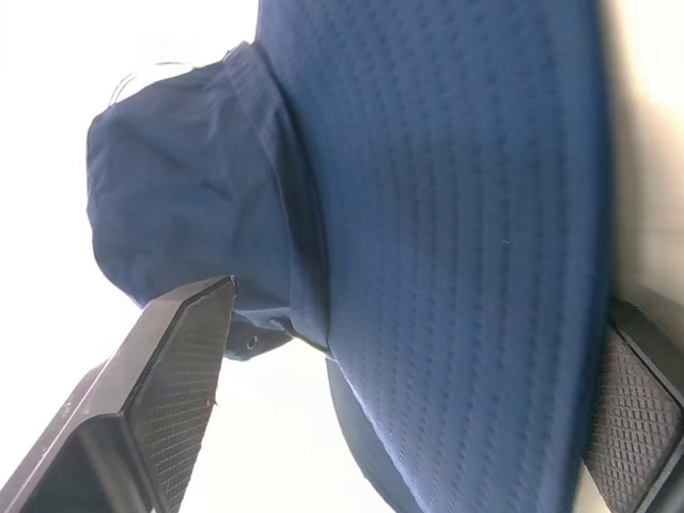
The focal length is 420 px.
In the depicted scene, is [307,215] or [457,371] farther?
[307,215]

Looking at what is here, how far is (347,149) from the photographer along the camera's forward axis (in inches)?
5.12

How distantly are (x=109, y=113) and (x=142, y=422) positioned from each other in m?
0.170

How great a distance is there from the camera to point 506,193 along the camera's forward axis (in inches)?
3.07

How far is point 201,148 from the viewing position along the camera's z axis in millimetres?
170

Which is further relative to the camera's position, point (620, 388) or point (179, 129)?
point (179, 129)

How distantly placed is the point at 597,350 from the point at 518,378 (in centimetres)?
1.6

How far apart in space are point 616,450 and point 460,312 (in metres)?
0.038

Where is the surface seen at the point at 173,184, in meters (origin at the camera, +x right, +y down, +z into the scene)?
(-0.070, -0.031, 0.174)

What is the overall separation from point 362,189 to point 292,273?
5.7 cm

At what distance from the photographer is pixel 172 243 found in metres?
0.177

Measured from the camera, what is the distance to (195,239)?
174 mm

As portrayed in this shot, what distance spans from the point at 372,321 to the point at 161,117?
0.123 meters

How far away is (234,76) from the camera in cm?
17.4

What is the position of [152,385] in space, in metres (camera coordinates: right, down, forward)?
(-0.029, 0.019, 0.064)

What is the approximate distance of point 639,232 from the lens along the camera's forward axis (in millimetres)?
76

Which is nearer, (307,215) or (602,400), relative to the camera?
(602,400)

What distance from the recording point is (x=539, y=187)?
0.073m

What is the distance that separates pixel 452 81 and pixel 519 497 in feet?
0.289

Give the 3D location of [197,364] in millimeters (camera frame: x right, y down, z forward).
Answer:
(-28, 21, 82)

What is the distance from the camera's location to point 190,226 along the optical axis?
0.174 meters
